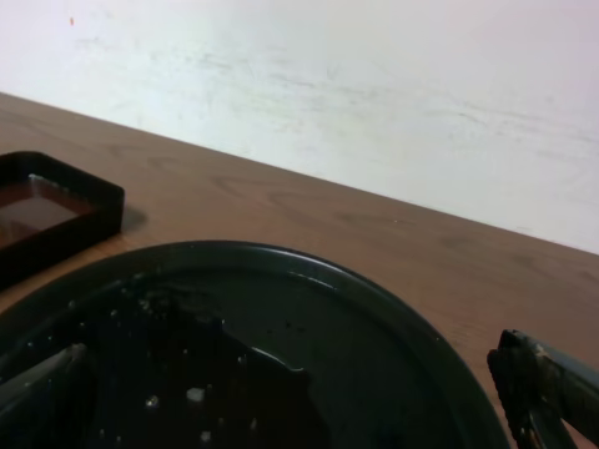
the wet tray at (x=362, y=337) camera distance: 346 millimetres
estimated 3D distance, the surface at (x=597, y=228) to the surface at (x=172, y=173): 594 millimetres
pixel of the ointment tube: not visible
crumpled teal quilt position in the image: crumpled teal quilt not visible
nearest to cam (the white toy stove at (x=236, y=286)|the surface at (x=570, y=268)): no white toy stove visible
depth to the surface at (x=553, y=114): 519 millimetres
